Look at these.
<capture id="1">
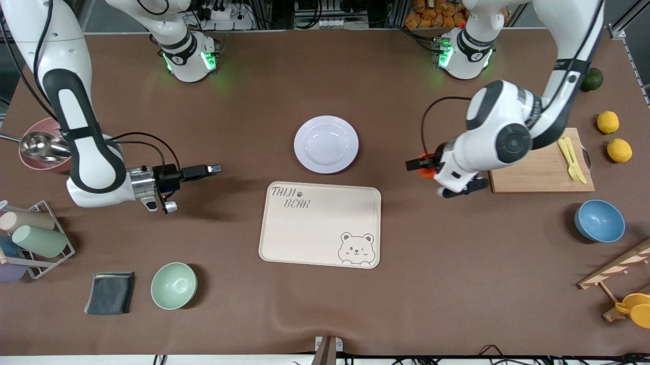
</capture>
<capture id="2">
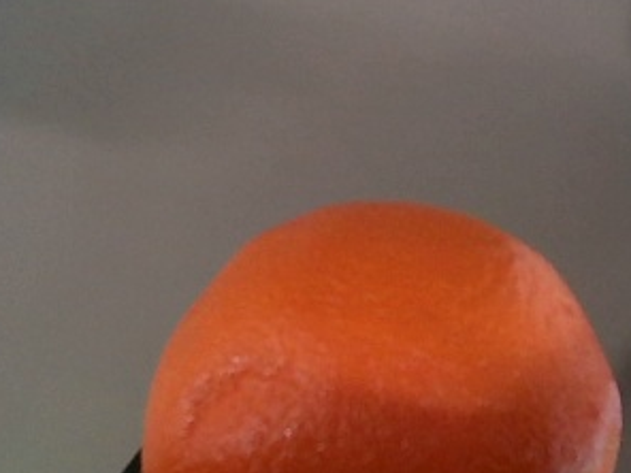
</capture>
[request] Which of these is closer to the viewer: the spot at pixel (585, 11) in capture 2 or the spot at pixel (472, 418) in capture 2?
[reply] the spot at pixel (472, 418) in capture 2
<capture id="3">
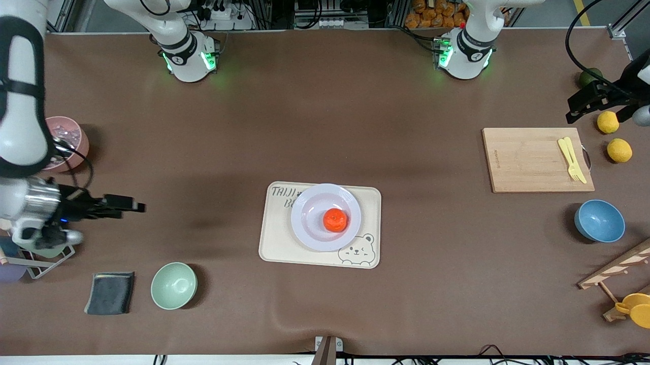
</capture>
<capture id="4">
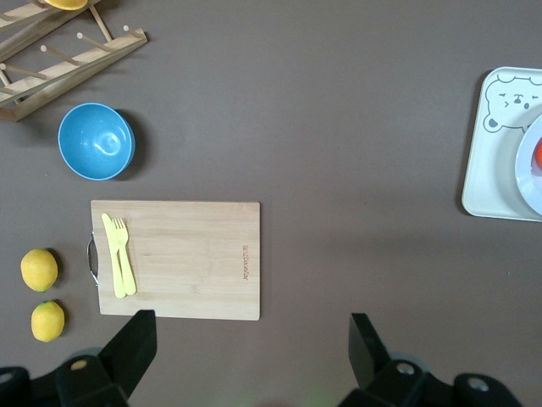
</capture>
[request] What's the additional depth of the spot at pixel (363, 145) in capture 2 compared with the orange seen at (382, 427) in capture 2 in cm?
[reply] about 21.6 cm
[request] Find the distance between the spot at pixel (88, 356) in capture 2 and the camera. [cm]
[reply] about 39.9 cm
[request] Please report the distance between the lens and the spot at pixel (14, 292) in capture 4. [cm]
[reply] about 68.2 cm
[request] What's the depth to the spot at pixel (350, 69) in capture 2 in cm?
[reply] about 31.1 cm
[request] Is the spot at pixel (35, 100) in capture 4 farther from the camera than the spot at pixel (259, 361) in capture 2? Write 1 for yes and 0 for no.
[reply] 1
